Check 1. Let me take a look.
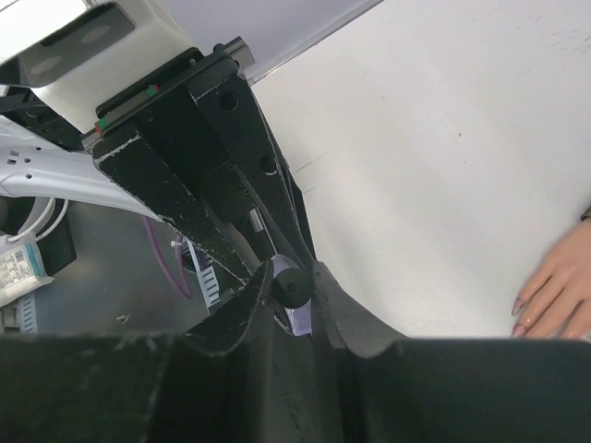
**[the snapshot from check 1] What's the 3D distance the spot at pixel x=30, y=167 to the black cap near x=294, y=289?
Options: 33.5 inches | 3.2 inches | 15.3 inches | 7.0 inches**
15.3 inches

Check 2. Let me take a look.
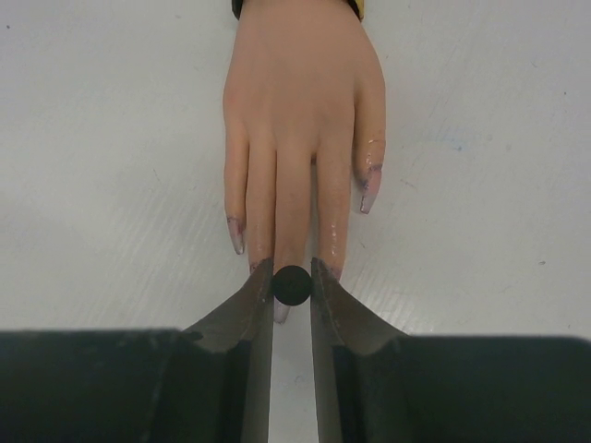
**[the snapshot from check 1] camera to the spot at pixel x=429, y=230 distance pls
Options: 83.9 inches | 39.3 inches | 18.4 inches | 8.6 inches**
18.4 inches

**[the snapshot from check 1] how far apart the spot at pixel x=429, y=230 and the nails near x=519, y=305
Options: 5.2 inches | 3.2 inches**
5.2 inches

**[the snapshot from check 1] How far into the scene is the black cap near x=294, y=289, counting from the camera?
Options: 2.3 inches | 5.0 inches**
5.0 inches

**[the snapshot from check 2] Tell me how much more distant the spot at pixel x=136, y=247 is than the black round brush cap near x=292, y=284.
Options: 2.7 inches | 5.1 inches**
2.7 inches

